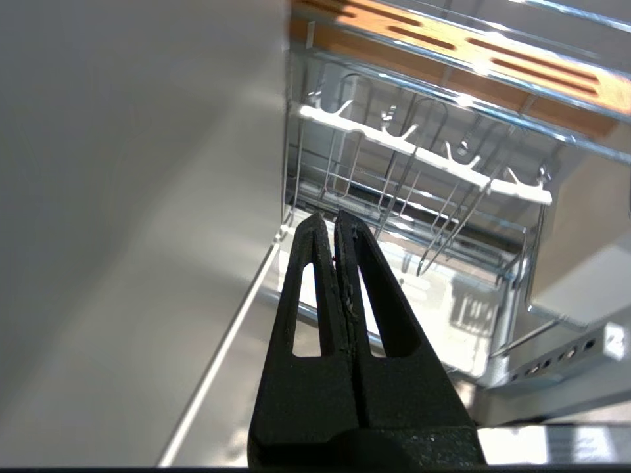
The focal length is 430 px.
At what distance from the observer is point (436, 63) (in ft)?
1.215

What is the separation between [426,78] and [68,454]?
0.373 metres

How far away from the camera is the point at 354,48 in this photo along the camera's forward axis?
388 mm

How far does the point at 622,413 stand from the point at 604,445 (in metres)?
0.051

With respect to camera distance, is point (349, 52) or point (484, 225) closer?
point (349, 52)

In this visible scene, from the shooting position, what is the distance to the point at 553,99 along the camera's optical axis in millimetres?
353

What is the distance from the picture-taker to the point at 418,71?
1.250 ft

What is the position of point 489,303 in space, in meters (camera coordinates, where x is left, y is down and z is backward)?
(-0.320, 0.125, -0.803)

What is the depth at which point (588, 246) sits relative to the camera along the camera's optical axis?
35.9 centimetres

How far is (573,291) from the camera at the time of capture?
1.270 feet

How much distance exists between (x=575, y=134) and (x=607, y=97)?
0.036 m

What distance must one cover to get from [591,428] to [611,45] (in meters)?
0.452

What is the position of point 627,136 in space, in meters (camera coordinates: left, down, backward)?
(-0.241, -0.078, -0.341)

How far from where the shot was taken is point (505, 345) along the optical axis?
68.7 cm

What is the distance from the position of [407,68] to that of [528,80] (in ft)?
0.324

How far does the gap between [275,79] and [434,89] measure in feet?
0.609

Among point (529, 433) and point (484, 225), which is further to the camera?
point (484, 225)

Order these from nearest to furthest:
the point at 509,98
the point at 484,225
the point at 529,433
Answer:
the point at 509,98, the point at 529,433, the point at 484,225

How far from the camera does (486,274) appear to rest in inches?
32.66

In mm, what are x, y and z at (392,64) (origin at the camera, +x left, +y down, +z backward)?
(-68, -153, -386)

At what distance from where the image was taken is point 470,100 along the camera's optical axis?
1.268 ft

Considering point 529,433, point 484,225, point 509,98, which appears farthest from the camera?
point 484,225
